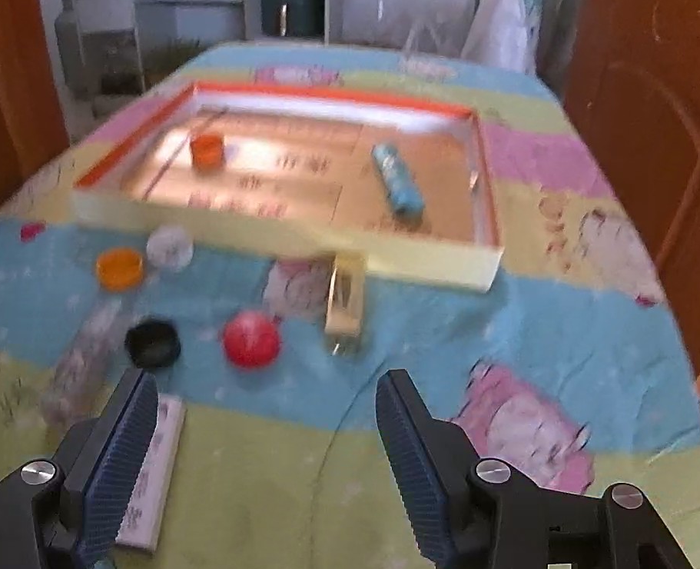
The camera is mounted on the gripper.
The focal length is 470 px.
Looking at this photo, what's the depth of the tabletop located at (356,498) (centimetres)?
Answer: 19.2 cm
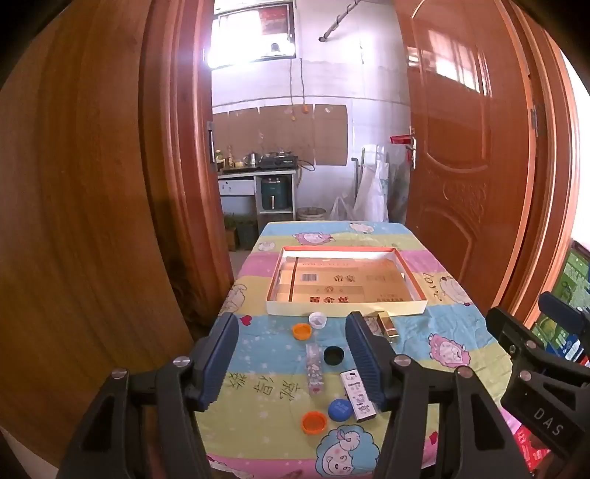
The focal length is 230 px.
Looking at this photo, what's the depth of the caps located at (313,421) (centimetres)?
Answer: 21.5 cm
